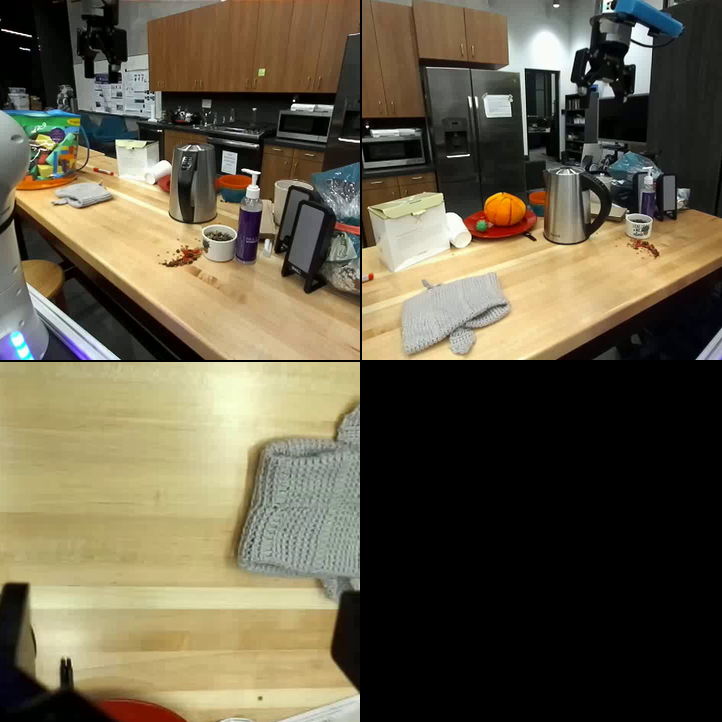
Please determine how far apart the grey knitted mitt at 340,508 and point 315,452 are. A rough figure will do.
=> approx 7 cm
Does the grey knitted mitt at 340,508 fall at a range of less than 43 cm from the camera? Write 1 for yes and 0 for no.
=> 0
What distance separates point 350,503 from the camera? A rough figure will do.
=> Maybe 62 cm.
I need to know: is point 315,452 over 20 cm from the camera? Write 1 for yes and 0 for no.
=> 1
